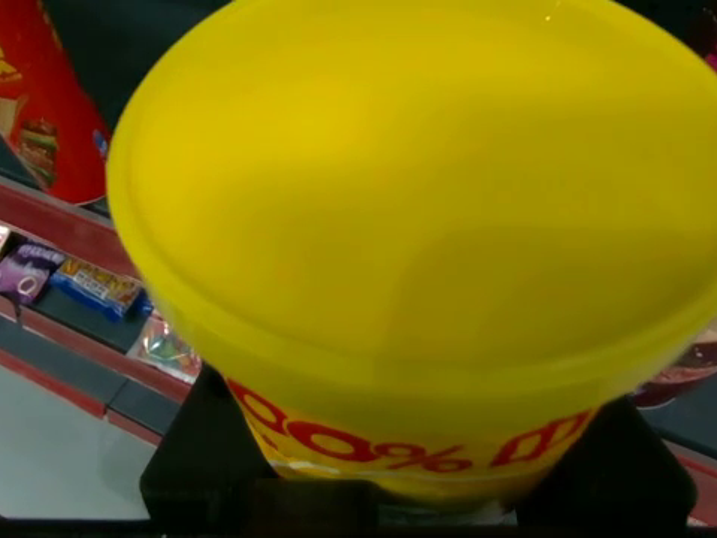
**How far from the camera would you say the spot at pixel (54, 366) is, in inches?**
45.7 in

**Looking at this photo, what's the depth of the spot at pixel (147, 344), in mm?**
752 mm

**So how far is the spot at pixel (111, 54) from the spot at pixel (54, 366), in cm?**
93.5 cm

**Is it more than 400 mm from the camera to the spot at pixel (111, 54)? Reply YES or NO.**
YES

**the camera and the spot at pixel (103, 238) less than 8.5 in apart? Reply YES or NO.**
NO

